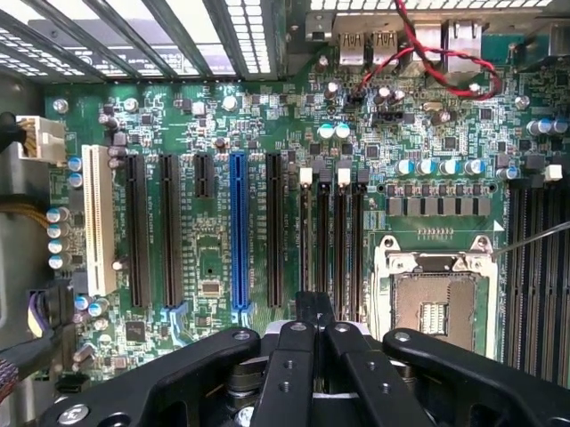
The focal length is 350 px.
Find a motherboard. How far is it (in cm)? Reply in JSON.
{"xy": [210, 200], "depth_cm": 21.0}
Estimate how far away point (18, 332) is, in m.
0.19
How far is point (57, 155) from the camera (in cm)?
19.8
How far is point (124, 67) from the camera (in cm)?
18.3
